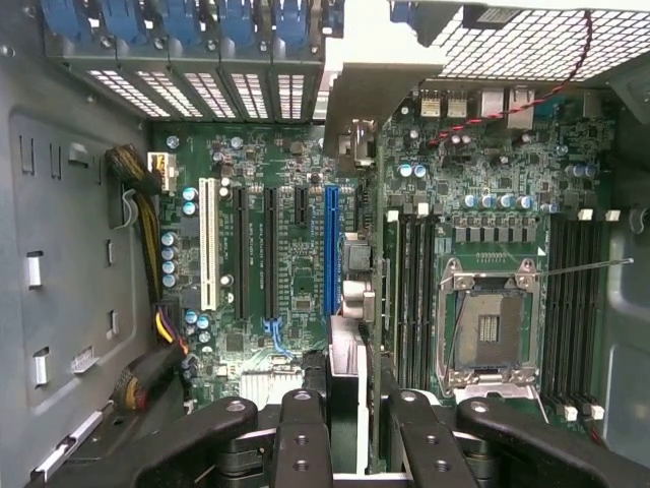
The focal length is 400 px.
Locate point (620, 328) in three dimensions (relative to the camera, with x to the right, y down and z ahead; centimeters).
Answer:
(21.5, 5.8, 28.6)

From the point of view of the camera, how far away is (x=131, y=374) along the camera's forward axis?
20.7 centimetres

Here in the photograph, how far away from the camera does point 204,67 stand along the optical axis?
165 millimetres

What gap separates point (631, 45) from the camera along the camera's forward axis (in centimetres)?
18.9

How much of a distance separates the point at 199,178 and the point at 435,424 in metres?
0.223

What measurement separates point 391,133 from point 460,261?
0.336 feet

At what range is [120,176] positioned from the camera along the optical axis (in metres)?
0.198

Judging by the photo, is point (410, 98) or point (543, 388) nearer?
point (410, 98)

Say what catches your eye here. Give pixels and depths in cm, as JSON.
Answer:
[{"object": "CPU socket", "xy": [488, 325], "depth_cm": 28.9}, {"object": "gpu", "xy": [345, 371], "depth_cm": 11.9}]

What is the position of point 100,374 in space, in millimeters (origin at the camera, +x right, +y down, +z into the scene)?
(-112, 63, 199)

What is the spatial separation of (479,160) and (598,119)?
93 millimetres

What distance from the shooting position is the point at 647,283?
0.875ft

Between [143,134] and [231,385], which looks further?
[231,385]

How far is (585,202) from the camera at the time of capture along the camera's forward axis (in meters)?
0.283

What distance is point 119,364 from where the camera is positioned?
22.1 centimetres

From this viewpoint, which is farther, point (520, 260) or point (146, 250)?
point (520, 260)

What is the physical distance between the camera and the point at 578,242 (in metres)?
0.288

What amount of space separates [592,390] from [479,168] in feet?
0.629
